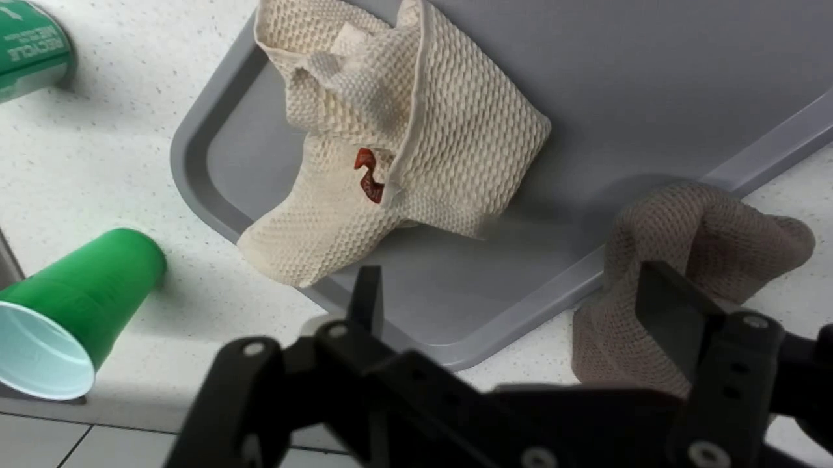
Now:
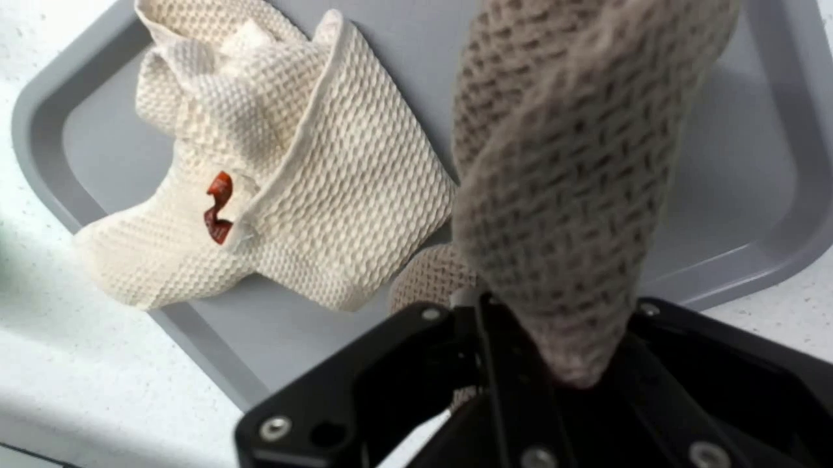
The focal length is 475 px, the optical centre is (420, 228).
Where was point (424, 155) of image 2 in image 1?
[512, 94]
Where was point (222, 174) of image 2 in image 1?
[363, 150]
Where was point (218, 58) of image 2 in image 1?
[339, 59]
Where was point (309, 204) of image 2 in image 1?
[434, 156]
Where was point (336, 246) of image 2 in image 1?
[461, 185]
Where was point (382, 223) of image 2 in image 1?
[493, 159]
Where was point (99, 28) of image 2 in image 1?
[225, 66]
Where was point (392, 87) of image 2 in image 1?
[472, 45]
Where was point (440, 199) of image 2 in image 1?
[535, 128]
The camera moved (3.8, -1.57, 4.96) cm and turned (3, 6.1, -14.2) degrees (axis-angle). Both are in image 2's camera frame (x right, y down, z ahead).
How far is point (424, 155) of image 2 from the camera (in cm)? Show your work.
In image 1: (512, 94)
Lens distortion: small
Corrected for the turn = (512, 94) rotated by (-3, -6.1, 14.2) degrees = (486, 142)
Disparity in x = 486 − 424 = 62 px
Pixels from centre = 486 − 420 = 66 px
Depth = (focal length × move right − pixels from centre × move ahead) / disparity = (475 × 3.8 − 66 × 4.96) / 62 = (1805 − 327.36) / 62 = 1477.64 / 62 = 23.8 cm
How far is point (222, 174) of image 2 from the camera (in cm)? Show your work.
In image 1: (363, 150)
Lens distortion: small
Corrected for the turn = (363, 150) rotated by (-3, -6.1, 14.2) degrees = (330, 156)
Disparity in x = 330 − 222 = 108 px
Pixels from centre = 330 − 420 = -90 px
Depth = (focal length × move right − pixels from centre × move ahead) / disparity = (475 × 3.8 − (-90) × 4.96) / 108 = (1805 − (-446.4)) / 108 = 2251.4 / 108 = 20.8 cm
